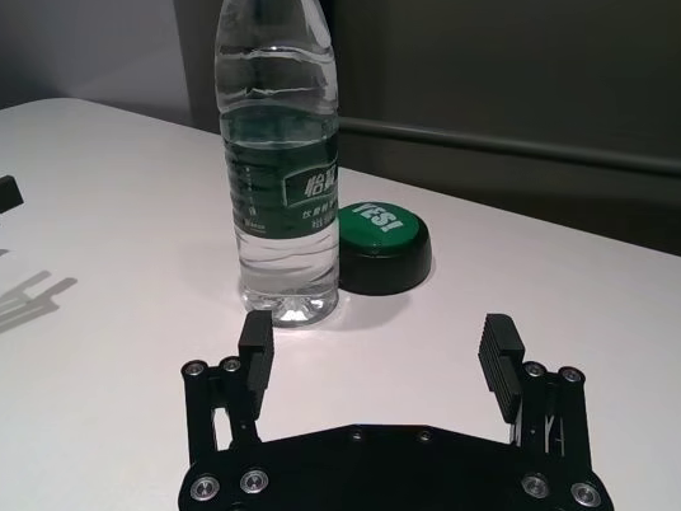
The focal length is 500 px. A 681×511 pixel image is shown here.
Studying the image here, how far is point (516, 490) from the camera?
0.329 ft

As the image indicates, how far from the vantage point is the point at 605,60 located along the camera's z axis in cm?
77.0

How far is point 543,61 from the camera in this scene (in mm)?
808

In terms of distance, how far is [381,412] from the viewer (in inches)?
10.63

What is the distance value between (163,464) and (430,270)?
0.224m

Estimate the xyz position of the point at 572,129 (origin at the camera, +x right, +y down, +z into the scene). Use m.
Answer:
(0.392, -0.214, 0.843)

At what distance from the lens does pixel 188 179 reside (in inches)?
20.13

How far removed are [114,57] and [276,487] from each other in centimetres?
70.4

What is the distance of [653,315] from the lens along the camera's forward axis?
13.28 inches

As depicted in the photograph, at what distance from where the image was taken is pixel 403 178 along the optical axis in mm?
1033

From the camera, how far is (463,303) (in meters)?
0.349

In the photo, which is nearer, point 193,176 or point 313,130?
point 313,130

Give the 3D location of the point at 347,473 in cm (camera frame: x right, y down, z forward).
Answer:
(0.1, 4.6, 10.4)

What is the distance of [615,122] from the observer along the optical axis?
0.809 metres

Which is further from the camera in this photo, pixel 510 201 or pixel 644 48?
pixel 510 201

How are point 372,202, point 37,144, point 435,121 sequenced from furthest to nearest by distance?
point 435,121, point 37,144, point 372,202

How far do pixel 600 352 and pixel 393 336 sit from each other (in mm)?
129

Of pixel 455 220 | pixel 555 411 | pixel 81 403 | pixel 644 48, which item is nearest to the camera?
pixel 555 411

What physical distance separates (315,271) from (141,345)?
0.118 m

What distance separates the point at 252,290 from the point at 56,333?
0.129 meters

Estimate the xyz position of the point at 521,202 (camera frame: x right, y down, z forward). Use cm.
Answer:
(34.7, -10.1, 95.6)

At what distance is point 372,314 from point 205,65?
1.586 feet

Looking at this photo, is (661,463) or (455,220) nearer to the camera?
(661,463)
